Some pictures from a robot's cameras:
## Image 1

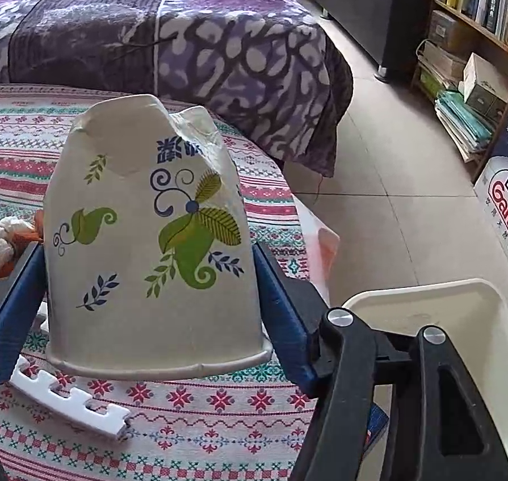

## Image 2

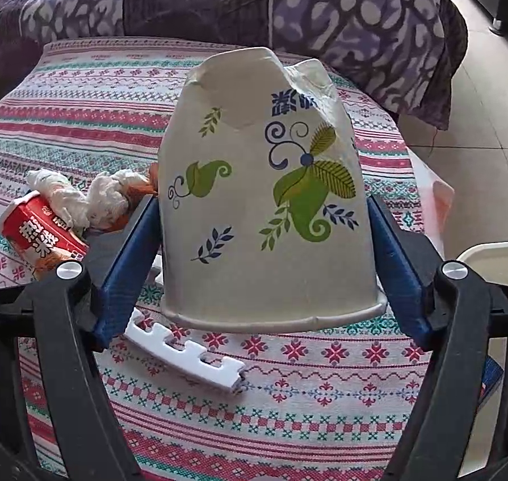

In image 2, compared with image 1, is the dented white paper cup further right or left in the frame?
right
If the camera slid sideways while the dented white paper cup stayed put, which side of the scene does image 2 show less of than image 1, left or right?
right
